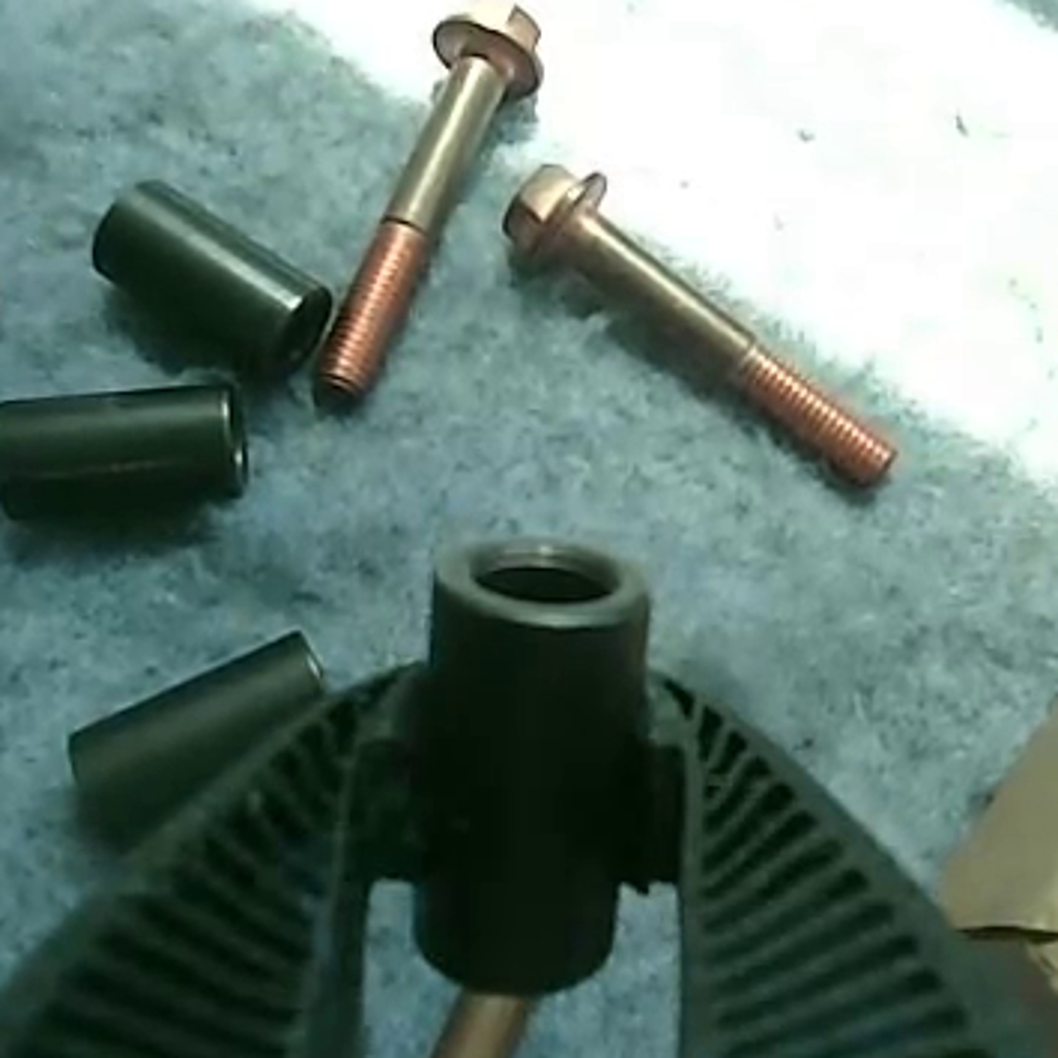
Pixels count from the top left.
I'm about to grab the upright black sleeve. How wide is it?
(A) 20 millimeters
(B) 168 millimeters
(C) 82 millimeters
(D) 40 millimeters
A
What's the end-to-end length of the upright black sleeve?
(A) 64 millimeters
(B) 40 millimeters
B
